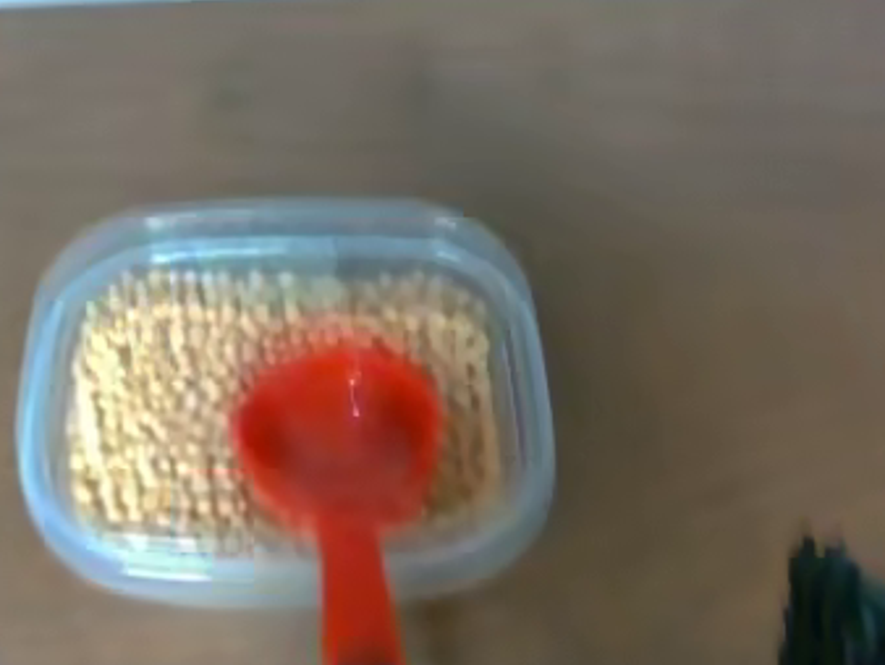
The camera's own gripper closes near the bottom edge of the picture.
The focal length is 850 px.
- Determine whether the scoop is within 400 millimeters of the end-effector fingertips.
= yes
